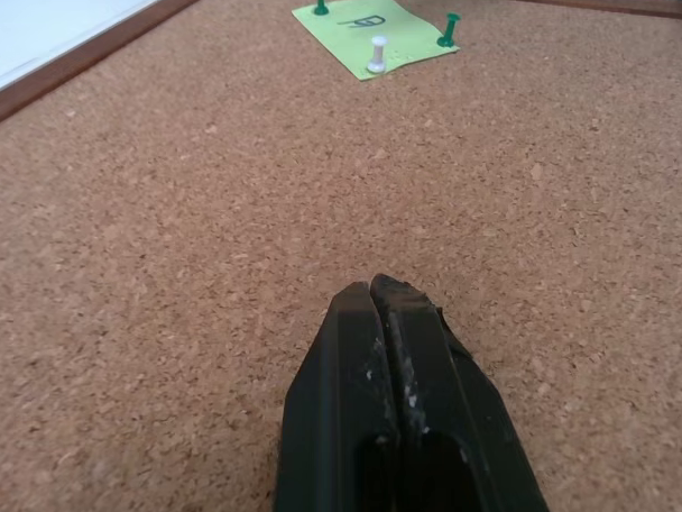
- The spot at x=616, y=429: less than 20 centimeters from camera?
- Yes.
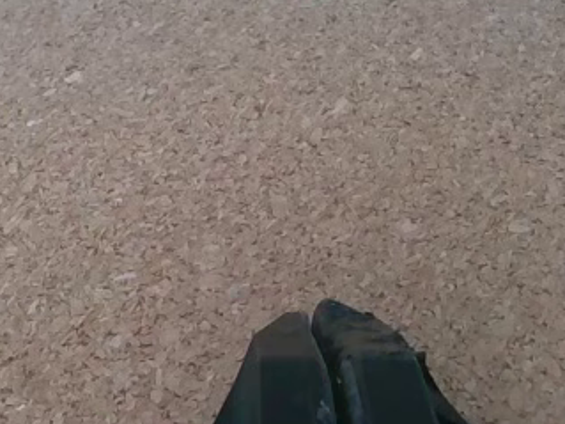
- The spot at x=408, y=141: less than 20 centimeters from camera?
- Yes.
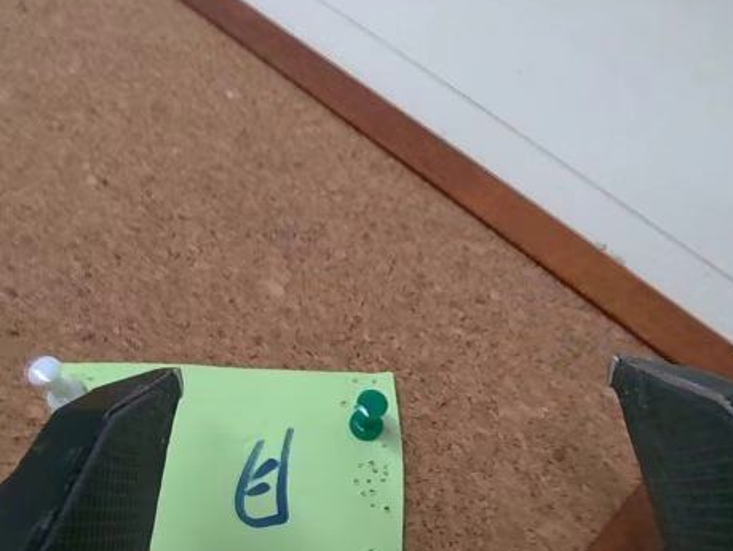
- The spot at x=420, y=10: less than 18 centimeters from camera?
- No.
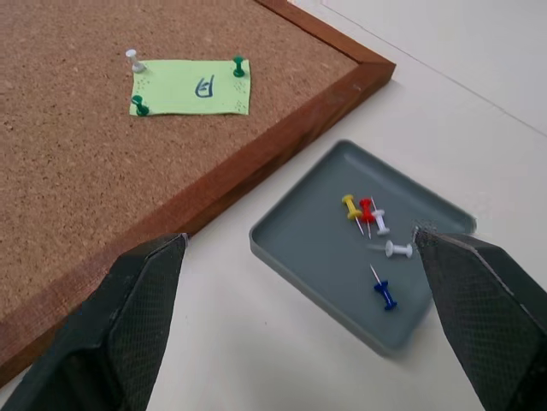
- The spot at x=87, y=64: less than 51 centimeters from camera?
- Yes.
